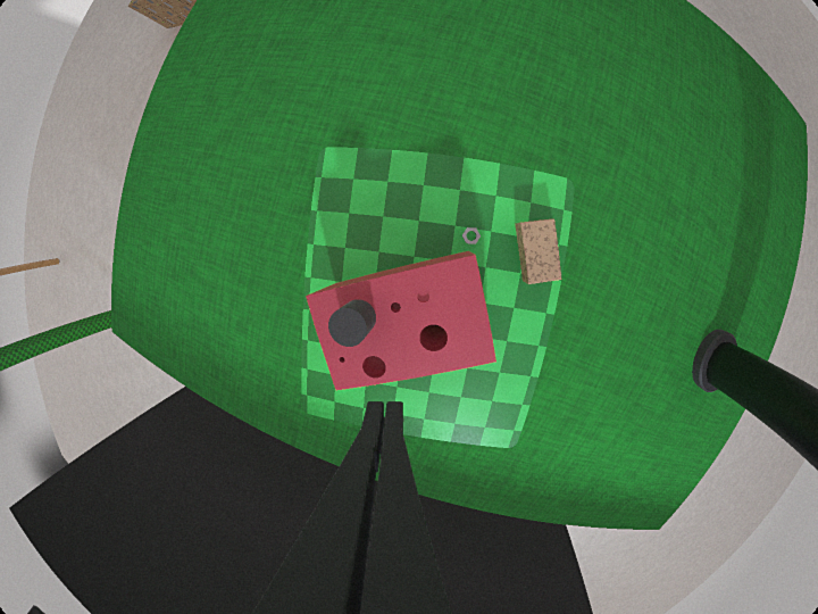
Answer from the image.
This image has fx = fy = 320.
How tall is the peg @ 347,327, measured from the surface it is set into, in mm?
33mm

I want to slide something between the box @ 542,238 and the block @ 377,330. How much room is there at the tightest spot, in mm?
49mm

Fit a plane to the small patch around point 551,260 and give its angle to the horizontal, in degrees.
0 deg

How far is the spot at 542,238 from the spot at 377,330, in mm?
177mm

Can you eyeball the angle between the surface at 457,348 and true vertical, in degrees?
90 deg

